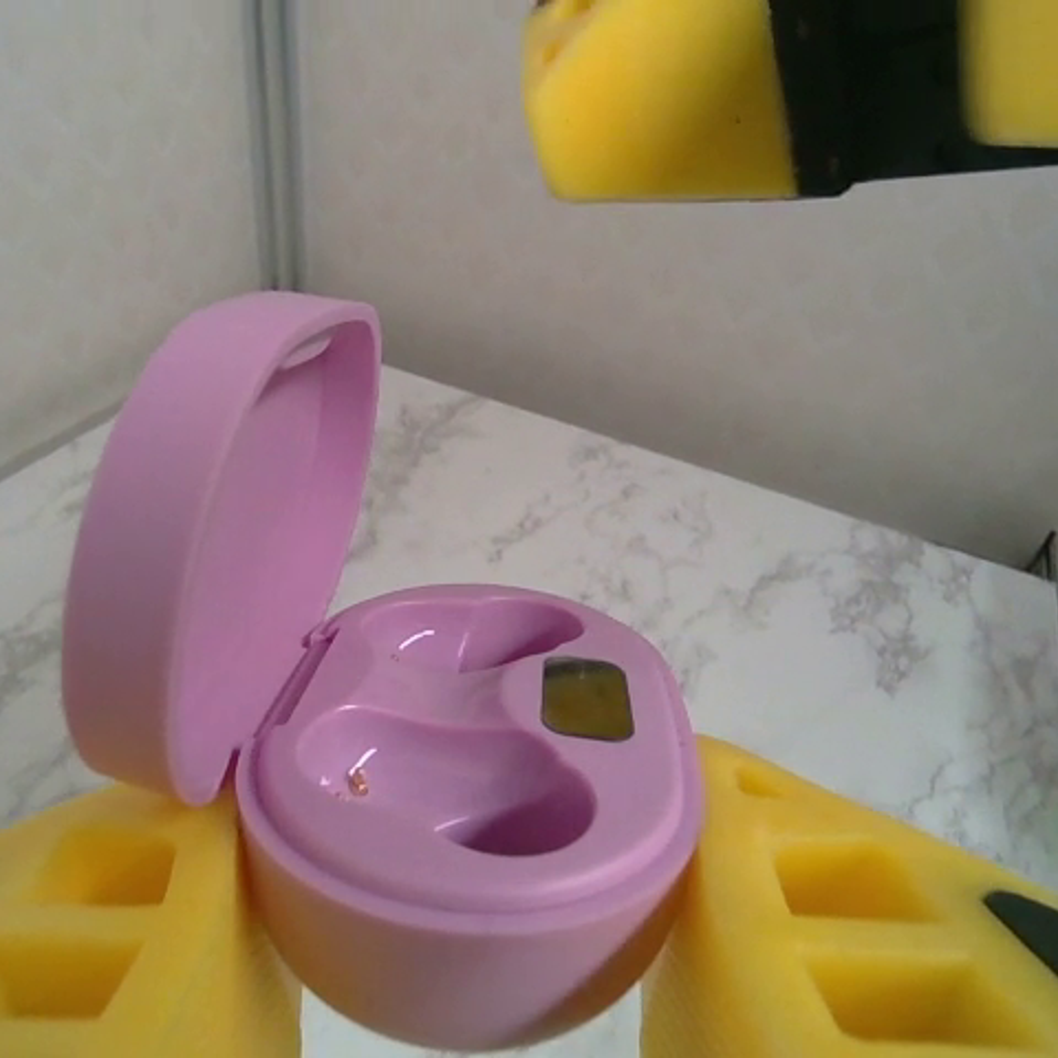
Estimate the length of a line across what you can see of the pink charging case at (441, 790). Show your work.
Actual span ≈ 5.9 cm
Opposite edges: (123, 409), (614, 998)
Apparent span = √((614 - 123)² + (998 - 409)²) = 767 px
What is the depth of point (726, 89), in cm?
13.9
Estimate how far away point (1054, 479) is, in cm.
65.6
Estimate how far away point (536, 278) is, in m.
0.77
